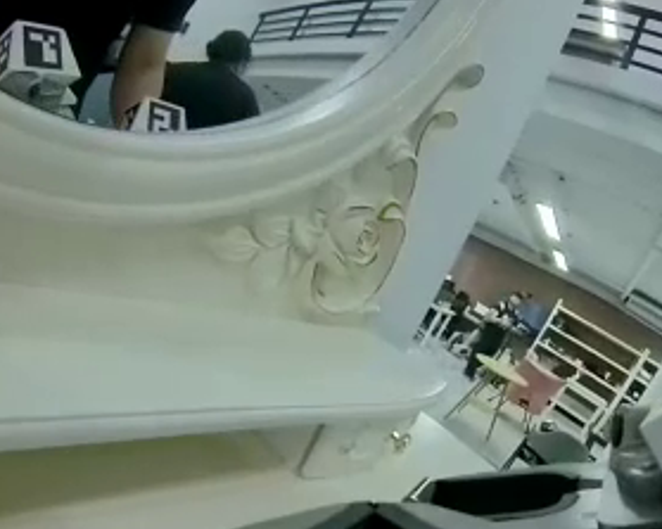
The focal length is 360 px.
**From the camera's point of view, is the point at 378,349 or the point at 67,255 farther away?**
The point at 378,349 is deeper.

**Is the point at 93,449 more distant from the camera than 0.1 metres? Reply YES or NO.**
YES

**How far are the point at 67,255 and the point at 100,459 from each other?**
About 0.128 metres, straight-line.

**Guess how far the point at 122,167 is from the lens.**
It's about 0.182 metres away.

